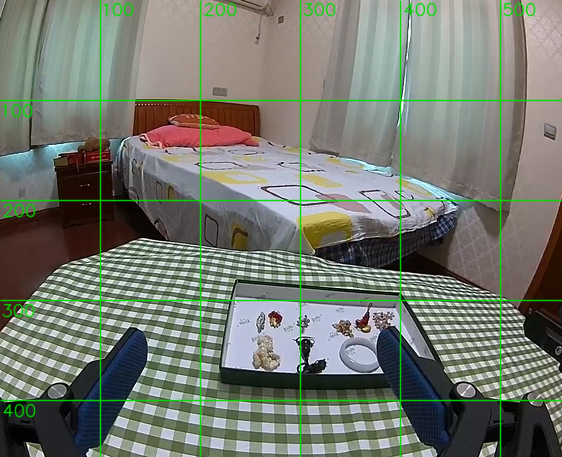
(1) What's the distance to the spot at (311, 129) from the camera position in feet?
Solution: 8.3 ft
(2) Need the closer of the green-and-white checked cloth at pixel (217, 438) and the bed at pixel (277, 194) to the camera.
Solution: the green-and-white checked cloth
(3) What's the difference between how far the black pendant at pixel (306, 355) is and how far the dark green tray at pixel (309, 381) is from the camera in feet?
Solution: 0.2 ft
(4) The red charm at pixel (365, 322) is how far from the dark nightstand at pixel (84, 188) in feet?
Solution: 6.9 ft
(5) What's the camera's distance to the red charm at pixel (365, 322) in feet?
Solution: 1.6 ft
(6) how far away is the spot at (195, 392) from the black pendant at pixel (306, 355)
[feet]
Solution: 0.6 ft
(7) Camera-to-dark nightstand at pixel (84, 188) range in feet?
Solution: 5.7 ft
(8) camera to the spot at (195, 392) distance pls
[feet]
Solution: 1.0 ft
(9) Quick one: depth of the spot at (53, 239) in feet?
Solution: 5.0 ft
